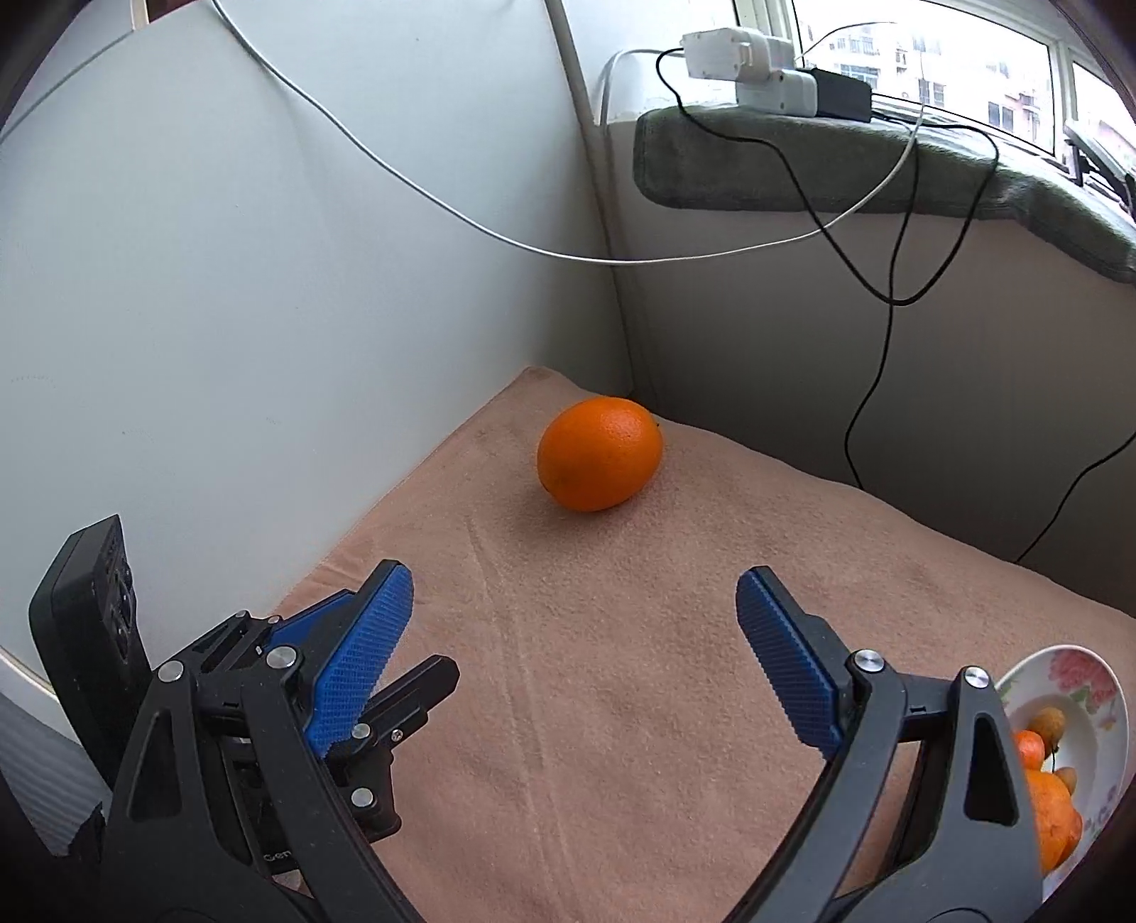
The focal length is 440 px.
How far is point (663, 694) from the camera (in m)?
0.184
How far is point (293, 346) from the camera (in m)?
0.214
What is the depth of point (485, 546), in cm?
26.7
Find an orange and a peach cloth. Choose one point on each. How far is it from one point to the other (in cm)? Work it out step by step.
Orange: pixel (601, 450), depth ≈ 23.7 cm
Peach cloth: pixel (613, 761), depth ≈ 16.6 cm
Offset across the image ≈ 14.5 cm
Depth offset = 23.7 − 16.6 = 7.1 cm
Straight-line distance = √(offset across the image² + depth offset²) = √(14.5² + 7.1²) = 16.1 cm
